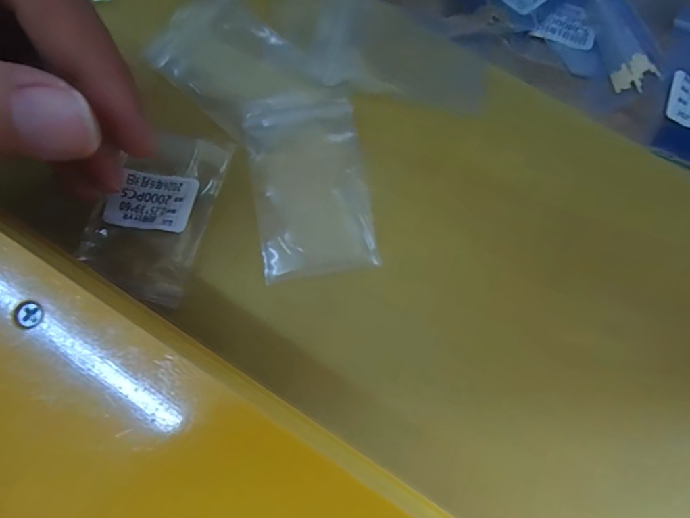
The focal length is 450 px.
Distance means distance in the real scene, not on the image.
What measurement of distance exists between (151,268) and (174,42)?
86 millimetres

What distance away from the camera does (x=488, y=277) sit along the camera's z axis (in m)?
0.153

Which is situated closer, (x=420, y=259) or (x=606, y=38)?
(x=420, y=259)

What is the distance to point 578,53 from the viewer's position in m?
0.176

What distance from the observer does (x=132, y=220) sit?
14.9 centimetres

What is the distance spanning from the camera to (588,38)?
0.581 feet

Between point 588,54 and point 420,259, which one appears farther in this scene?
point 588,54

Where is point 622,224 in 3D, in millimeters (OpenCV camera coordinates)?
(94, -12, 155)

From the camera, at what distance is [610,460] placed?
138 millimetres

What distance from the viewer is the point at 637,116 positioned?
0.555ft

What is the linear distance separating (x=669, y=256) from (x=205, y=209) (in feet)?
0.512

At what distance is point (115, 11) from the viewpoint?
0.172 meters

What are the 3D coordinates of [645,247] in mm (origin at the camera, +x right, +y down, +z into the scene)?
(101, -4, 153)

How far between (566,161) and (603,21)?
0.067m

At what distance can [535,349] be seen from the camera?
0.488ft

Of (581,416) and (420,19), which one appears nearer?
(581,416)

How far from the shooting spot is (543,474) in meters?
0.137

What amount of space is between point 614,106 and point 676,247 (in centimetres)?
5.7

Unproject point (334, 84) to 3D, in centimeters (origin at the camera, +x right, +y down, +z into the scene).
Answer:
(-0.4, -6.2, 16.0)

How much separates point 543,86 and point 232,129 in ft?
0.384

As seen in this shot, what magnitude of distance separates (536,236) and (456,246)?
0.092 ft
